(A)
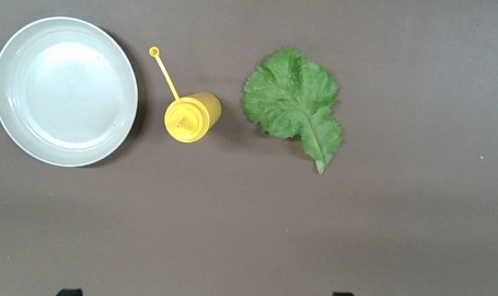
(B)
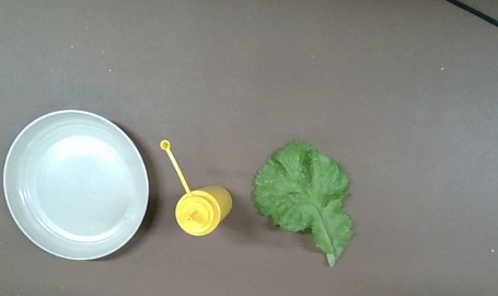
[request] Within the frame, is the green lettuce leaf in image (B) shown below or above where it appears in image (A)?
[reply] Below.
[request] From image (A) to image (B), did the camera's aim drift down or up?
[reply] Up.
